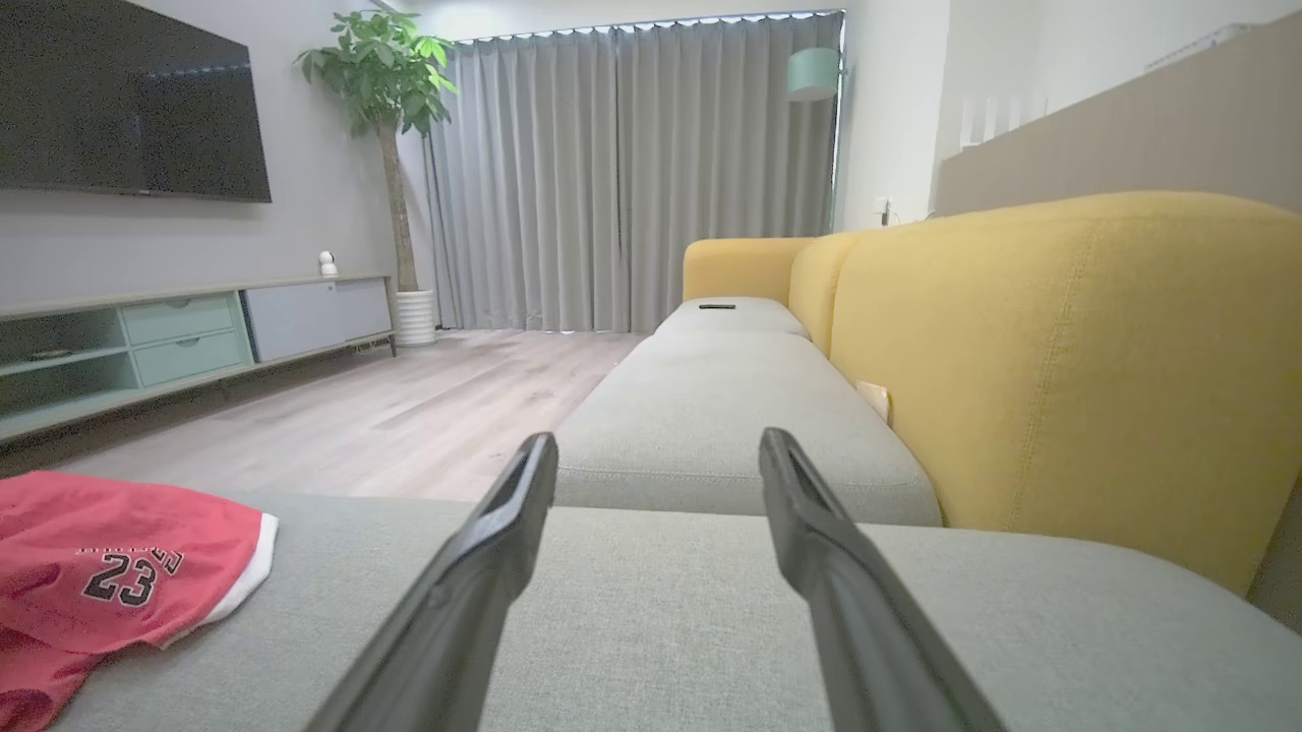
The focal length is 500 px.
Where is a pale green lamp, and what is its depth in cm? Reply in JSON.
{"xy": [814, 76], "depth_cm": 279.4}
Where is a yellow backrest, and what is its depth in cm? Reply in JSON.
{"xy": [1068, 356], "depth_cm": 49.0}
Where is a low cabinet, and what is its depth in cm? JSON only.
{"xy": [153, 336], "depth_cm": 173.1}
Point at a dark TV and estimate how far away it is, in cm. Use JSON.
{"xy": [121, 101], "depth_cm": 176.9}
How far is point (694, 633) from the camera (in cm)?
30.9
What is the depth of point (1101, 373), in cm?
48.1
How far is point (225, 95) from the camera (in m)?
2.165
